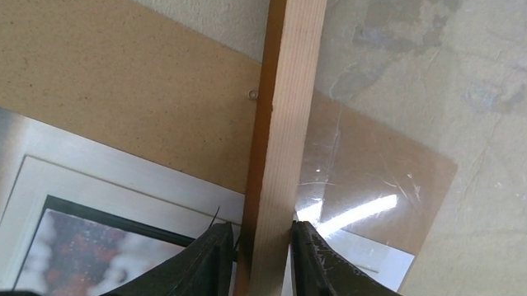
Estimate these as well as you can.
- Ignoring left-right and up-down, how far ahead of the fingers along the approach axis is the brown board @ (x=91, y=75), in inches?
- ~1.0 in
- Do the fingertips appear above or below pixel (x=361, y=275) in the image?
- above
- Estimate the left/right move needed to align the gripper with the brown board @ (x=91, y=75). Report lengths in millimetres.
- left by 59 mm
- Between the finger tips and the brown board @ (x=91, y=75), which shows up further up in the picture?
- the brown board @ (x=91, y=75)
